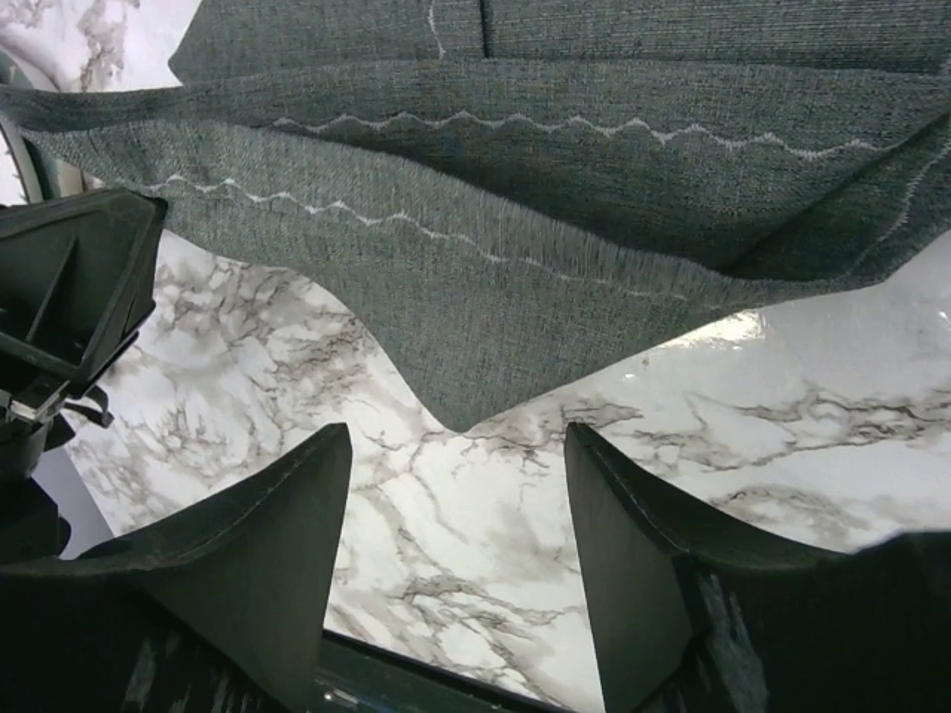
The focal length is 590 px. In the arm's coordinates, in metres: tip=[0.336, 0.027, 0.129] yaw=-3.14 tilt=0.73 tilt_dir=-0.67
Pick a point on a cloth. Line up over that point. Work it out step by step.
Cloth: at (537, 189)
Going straight down, the gripper lands at: (608, 320)
Error right in the image ≈ -0.033 m
Error up in the image ≈ 0.045 m
Image right, in the arm's axes = (cos(yaw), sin(yaw)) = (cos(-3.14), sin(-3.14)) = (-1.000, -0.002)
Image up, in the arm's axes = (-sin(yaw), cos(yaw)) = (0.002, -1.000)
Move = error right × image right + error up × image up = -0.033 × (-1.000, -0.002) + 0.045 × (0.002, -1.000) = (0.033, -0.045) m
Target = tip + move = (0.336, 0.027) + (0.033, -0.045) = (0.369, -0.018) m
Length of the move = √(0.033² + (-0.045)²) = 0.056 m
Lined up to begin with (within 0.02 m)? 0.056 ≥ 0.02, so no
